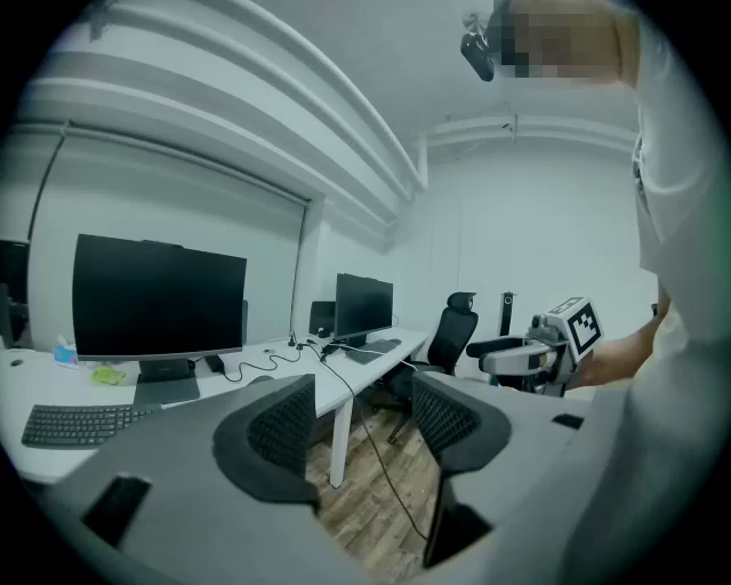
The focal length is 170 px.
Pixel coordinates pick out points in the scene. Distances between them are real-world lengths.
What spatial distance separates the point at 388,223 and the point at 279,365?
74.75 inches

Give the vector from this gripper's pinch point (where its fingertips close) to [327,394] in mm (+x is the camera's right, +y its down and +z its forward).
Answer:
(-148, 310, 445)

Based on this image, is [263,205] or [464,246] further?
[464,246]

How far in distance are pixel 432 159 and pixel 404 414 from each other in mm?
2873

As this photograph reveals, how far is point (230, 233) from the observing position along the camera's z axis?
85.0 cm

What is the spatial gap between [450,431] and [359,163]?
1.660 m

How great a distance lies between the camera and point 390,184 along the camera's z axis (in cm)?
127.7

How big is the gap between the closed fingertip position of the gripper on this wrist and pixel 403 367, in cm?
131.1

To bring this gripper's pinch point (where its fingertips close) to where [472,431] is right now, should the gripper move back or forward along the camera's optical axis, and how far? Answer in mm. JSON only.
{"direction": "back", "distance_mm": 65}

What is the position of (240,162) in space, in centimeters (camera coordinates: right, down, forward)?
(-74.0, -76.4, 73.3)

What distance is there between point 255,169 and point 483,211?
200.0 cm

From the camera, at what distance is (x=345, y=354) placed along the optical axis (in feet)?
3.087

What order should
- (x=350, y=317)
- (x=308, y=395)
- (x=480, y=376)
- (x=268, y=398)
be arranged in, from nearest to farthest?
1. (x=268, y=398)
2. (x=308, y=395)
3. (x=350, y=317)
4. (x=480, y=376)

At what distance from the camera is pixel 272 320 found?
115.8cm

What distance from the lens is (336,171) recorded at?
1.154 metres

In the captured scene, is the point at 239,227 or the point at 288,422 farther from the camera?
the point at 239,227

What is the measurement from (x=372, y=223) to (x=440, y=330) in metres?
1.266

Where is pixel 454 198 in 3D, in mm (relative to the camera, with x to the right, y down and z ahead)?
(958, -1042, 1641)

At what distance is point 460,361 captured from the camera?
151.5cm

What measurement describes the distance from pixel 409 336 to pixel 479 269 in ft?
3.135

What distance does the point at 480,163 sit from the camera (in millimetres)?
1465

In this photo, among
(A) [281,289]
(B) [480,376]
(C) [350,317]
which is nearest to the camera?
(C) [350,317]

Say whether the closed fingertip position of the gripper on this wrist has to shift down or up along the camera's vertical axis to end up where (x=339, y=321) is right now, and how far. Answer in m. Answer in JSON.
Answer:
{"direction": "down", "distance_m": 0.087}

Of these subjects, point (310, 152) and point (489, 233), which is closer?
point (310, 152)

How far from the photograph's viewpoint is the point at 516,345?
0.732 feet

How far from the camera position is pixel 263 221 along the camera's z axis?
1.009 m

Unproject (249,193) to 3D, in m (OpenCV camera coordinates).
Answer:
(-0.751, -0.638, 0.893)
